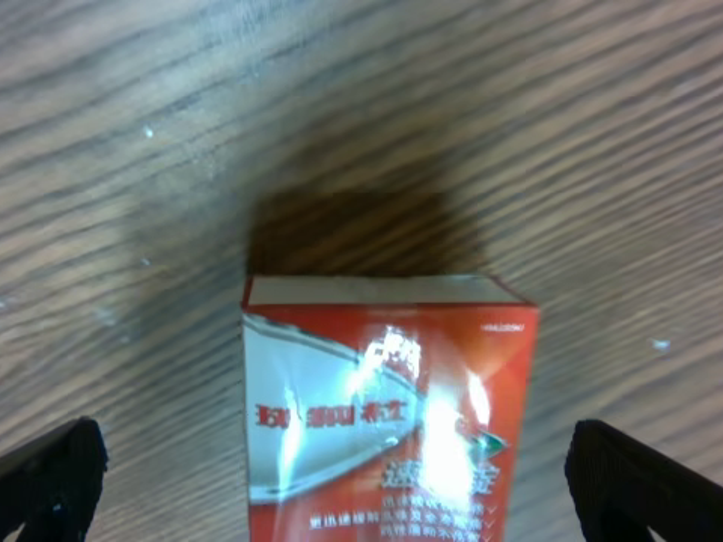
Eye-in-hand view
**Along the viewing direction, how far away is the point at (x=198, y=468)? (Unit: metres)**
The depth is 0.156 metres.

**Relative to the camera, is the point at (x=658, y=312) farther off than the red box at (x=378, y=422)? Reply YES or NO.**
YES

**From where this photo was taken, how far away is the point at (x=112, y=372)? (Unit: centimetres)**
14.2 centimetres from the camera.

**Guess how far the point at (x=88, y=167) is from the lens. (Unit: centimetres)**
12.3 centimetres from the camera.

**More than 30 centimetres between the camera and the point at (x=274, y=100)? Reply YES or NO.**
NO

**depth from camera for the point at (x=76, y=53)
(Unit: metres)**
Around 0.114 metres.

